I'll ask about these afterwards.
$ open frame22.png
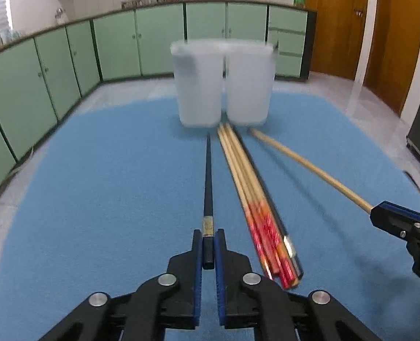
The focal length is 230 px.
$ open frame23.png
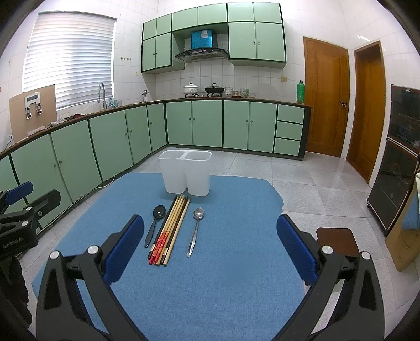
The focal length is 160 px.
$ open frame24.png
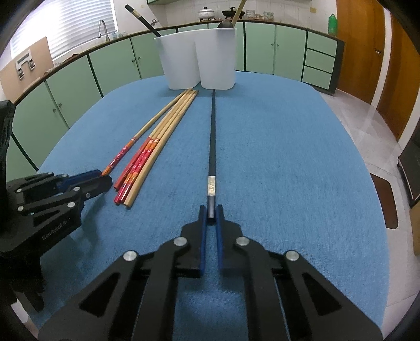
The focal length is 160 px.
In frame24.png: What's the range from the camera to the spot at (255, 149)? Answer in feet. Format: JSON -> {"value_ft": 0.5}
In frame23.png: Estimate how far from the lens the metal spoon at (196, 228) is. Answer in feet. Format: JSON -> {"value_ft": 1.2}
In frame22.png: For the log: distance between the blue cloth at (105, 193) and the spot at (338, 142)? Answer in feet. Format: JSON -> {"value_ft": 1.1}
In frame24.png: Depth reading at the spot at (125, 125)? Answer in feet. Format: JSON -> {"value_ft": 0.7}
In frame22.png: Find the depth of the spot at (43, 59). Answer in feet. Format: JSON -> {"value_ft": 3.6}
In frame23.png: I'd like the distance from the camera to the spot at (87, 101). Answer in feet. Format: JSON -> {"value_ft": 4.8}
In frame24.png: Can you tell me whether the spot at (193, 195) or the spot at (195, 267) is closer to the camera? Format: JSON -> {"value": "spot at (195, 267)"}
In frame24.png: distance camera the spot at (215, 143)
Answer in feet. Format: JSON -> {"value_ft": 0.6}
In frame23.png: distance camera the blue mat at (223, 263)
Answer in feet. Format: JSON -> {"value_ft": 0.9}
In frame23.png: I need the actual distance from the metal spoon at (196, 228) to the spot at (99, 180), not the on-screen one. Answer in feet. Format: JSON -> {"value_ft": 5.0}
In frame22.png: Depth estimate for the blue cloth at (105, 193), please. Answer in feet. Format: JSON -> {"value_ft": 0.8}
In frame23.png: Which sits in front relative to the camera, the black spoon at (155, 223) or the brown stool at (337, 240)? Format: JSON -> {"value": "black spoon"}
